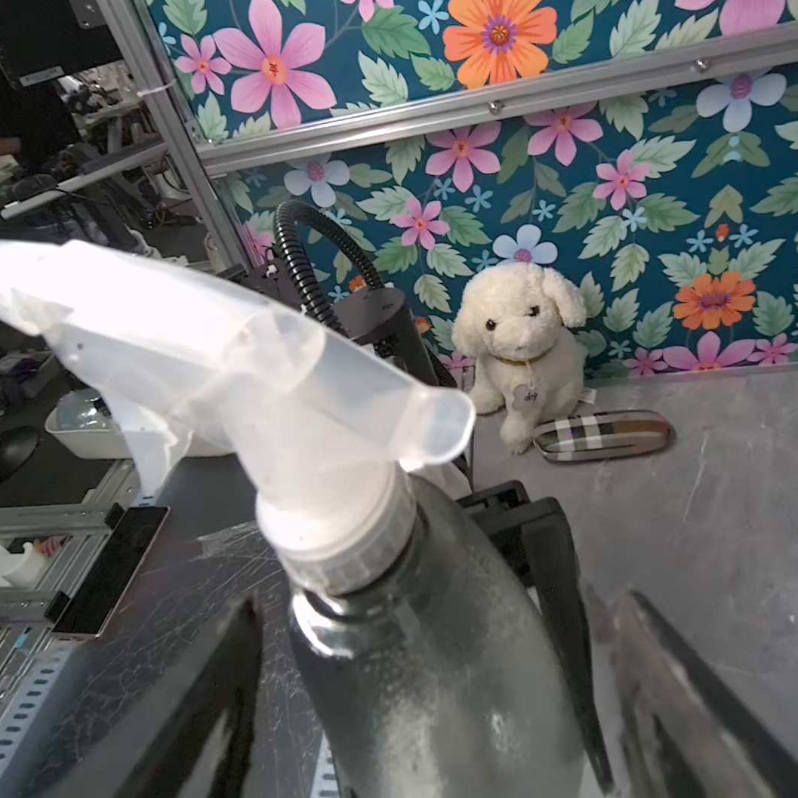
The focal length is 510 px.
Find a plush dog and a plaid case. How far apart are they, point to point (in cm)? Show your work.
Plush dog: at (520, 299), depth: about 59.4 cm
Plaid case: at (611, 434), depth: about 63.2 cm
Difference across the image: about 19.5 cm
Depth difference = 63.2 - 59.4 = 3.8 cm
Straight-line distance = sqrt(difference across the image^2 + depth difference^2) = sqrt(19.5^2 + 3.8^2) = 19.9 cm
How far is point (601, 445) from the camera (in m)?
0.629
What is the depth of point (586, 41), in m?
0.527
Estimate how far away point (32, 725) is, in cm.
55.0
